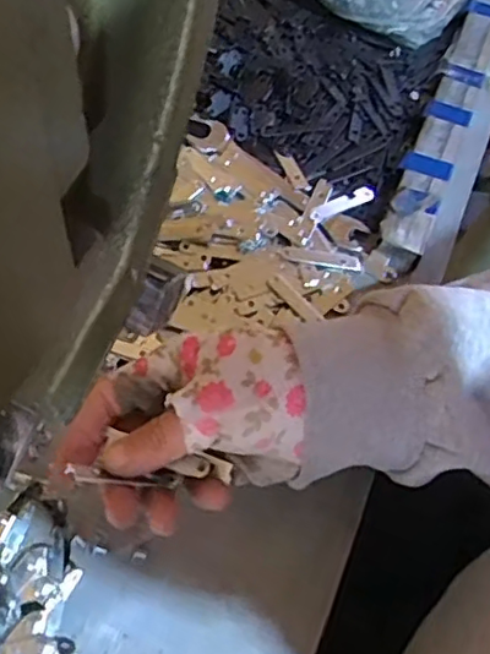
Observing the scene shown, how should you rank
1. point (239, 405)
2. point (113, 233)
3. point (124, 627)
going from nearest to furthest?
1. point (113, 233)
2. point (239, 405)
3. point (124, 627)

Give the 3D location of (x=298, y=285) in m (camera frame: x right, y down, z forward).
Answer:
(0.033, -0.027, 0.447)

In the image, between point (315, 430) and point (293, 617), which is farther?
point (293, 617)

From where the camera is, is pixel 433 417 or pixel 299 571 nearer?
pixel 433 417

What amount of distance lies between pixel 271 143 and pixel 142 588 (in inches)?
11.80

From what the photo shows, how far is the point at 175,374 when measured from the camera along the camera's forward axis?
333 mm

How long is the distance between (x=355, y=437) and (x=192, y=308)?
140 millimetres

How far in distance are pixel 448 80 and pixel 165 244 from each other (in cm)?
25.5

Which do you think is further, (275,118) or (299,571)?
(275,118)

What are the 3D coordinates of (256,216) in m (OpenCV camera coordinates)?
(0.007, -0.074, 0.458)

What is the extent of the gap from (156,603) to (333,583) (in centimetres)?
8.9

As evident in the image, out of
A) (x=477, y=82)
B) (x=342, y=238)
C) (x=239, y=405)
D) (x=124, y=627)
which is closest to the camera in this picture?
(x=239, y=405)

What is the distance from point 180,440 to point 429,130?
11.94 inches

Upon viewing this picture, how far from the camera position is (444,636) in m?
0.38

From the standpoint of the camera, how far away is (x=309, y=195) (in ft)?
1.56

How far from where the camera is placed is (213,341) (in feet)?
1.08

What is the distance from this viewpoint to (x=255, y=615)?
36.8cm

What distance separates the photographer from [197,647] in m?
0.36

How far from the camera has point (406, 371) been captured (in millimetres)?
321

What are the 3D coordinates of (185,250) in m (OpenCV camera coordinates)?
(-0.038, -0.050, 0.444)

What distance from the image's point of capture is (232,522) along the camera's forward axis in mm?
387

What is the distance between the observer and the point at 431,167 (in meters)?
0.48

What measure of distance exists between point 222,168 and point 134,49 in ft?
1.01
